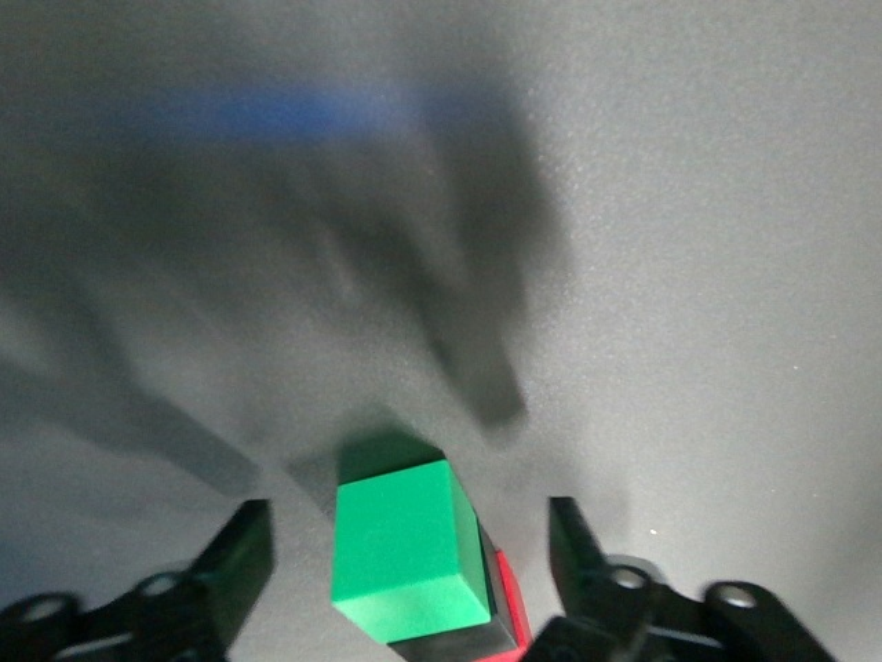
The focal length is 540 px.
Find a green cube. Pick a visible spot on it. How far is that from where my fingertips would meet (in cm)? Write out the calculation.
Where the fingertips would meet: at (411, 539), depth: about 16.4 cm
Green cube: at (408, 562), depth: about 13.2 cm
Forward = object depth - fingertip depth = 13.2 - 16.4 = -3.2 cm
Right of the fingertips: about 0.1 cm
Down from the fingertips: about -0.7 cm
Straight-line distance = sqrt(forward^2 + right^2 + down^2) = sqrt((-3.2)^2 + 0.1^2 + (-0.7)^2) = 3.3 cm
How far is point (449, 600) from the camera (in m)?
0.133
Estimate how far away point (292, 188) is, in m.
0.100
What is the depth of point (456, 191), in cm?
10.6
